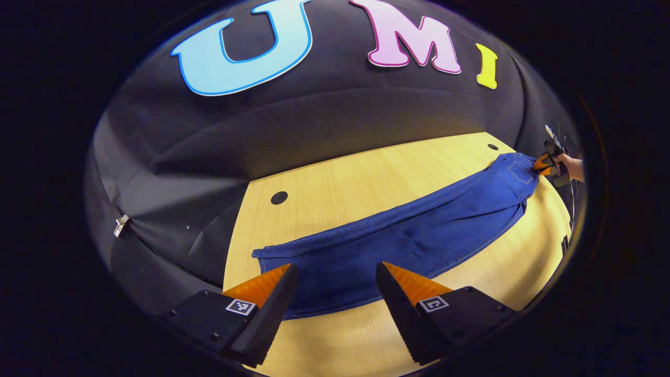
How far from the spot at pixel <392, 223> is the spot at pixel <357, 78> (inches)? 15.0 inches
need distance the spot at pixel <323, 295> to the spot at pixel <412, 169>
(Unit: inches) 16.5 inches
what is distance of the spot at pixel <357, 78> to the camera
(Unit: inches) 12.0 inches
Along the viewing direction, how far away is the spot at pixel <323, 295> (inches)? 9.2 inches
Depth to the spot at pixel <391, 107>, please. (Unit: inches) 15.4 inches
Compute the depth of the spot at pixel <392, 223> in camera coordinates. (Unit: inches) 12.6 inches
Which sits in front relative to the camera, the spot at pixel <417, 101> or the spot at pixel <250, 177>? the spot at pixel <417, 101>
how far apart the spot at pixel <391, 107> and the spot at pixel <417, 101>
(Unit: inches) 3.6 inches
